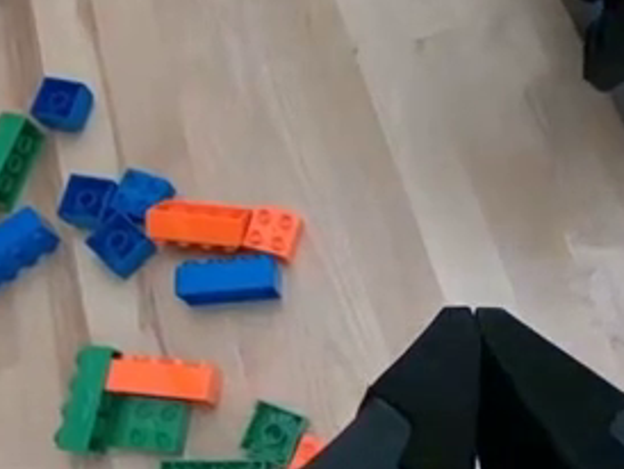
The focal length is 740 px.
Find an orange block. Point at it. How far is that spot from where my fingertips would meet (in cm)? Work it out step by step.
Where the fingertips would meet: pixel (482, 331), depth ≈ 10.9 cm
Orange block: pixel (190, 224), depth ≈ 50.0 cm
Forward = object depth - fingertip depth = 50.0 - 10.9 = 39.1 cm
Right of the fingertips ≈ -15.9 cm
Down from the fingertips ≈ -0.6 cm
Total distance = √(forward² + right² + down²) = √(39.1² + (-15.9)² + (-0.6)²) = 42.2 cm
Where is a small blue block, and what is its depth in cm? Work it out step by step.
Location: (64, 96)
Edge pixels: (36, 98), (89, 111)
Size in pixels = √((89 - 36)² + (111 - 98)²) = 55 px
Physical size ≈ 4.1 cm
Depth = focal length · physical size / size in pixels = 740 · 4.1 / 55 = 55.2 cm
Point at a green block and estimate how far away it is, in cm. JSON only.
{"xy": [12, 144], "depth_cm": 51.9}
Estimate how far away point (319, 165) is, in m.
0.540
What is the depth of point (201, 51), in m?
0.578
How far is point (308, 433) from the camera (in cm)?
46.8
